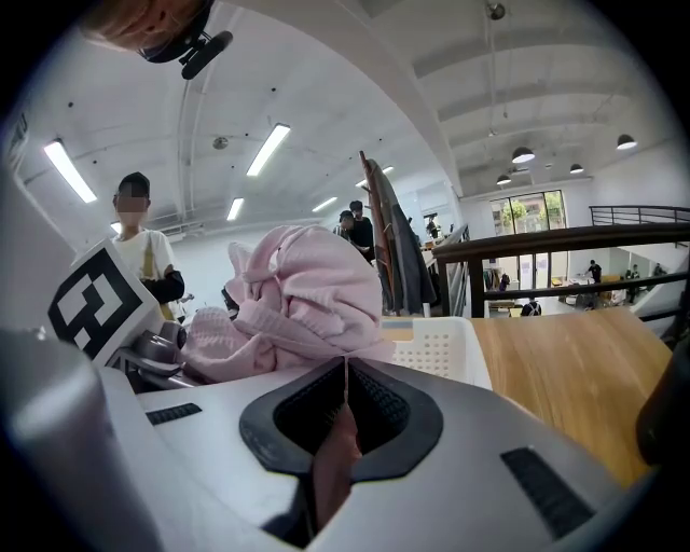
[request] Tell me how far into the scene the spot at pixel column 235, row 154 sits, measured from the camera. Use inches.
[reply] 93
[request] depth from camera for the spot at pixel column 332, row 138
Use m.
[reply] 2.91
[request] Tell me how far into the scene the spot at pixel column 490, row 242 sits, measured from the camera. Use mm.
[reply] 501
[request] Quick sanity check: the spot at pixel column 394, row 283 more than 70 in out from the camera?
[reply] no
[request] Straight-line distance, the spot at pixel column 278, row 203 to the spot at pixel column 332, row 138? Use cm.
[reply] 297
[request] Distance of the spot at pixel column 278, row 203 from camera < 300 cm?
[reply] no
